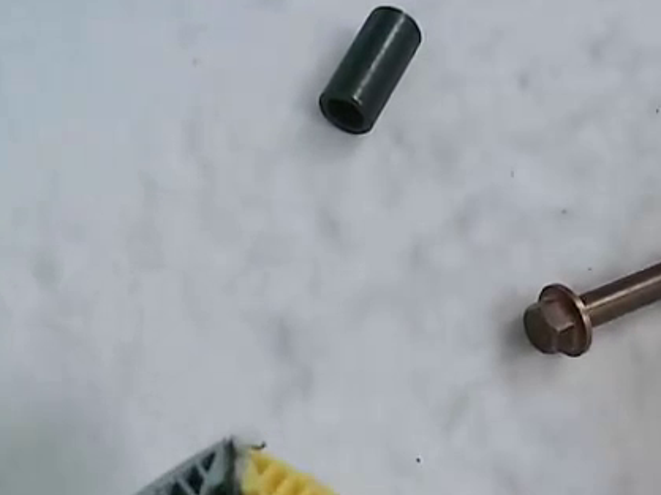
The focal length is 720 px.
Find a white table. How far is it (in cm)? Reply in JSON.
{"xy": [21, 204], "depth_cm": 19.4}
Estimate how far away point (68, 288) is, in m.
0.190
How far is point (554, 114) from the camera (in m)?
0.202
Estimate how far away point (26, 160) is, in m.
0.197
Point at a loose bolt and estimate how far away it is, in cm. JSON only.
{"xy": [644, 291], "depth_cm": 17.8}
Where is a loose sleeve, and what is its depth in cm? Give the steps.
Position in the image: (369, 70)
Endpoints: (336, 128), (404, 11)
Span in pixels = √((404 - 336)² + (128 - 11)²) = 135 px
True span ≈ 3.5 cm
Depth = focal length × true span / span in pixels = 720 × 3.5 / 135 = 18.7 cm
